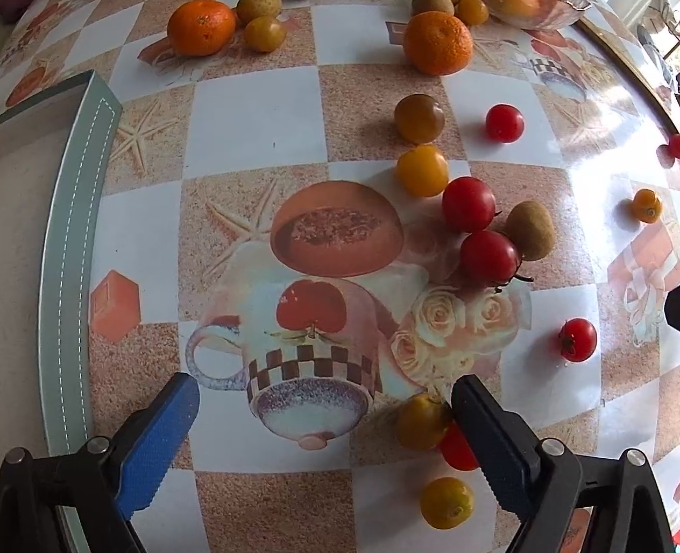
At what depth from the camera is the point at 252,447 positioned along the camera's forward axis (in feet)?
0.38

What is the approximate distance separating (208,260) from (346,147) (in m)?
0.08

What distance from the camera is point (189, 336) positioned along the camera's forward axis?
121 mm

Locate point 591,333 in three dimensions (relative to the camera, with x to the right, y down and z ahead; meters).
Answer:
(0.110, 0.024, 0.113)

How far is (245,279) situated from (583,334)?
0.14 m

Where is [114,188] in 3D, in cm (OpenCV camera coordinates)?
(-10.9, -4.4, 13.1)

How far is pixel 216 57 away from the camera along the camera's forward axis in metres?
0.15

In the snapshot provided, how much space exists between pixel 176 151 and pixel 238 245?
6.0cm

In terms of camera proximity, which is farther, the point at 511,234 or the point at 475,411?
the point at 511,234

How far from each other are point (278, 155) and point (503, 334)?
123 mm

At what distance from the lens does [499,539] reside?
108mm

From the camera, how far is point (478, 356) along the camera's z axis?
125 millimetres

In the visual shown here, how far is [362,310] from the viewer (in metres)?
0.13

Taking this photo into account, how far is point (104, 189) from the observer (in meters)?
0.13

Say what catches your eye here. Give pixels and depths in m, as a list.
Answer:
- red tomato (458, 449): 0.105 m
- yellow fruit (420, 422): 0.108 m

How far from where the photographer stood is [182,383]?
10.1 centimetres

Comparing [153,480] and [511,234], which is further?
[511,234]

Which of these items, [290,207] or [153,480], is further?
[290,207]
